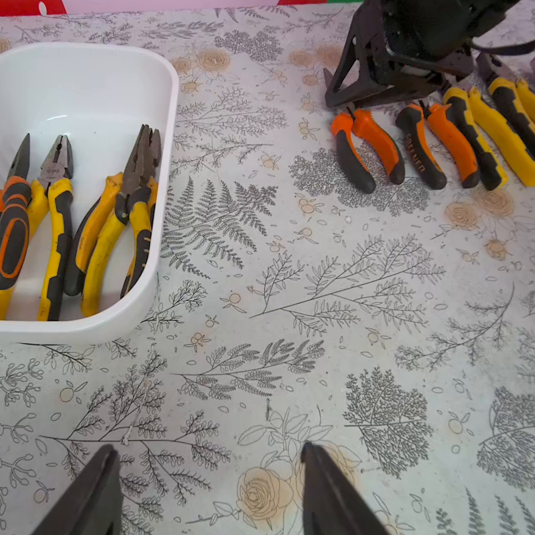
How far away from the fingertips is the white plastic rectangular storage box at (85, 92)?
About 318 millimetres from the white plastic rectangular storage box.
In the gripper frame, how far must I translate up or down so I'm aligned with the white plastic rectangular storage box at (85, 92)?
In the gripper's own frame, the vertical correction needed to align with the white plastic rectangular storage box at (85, 92) is 86 millimetres up.
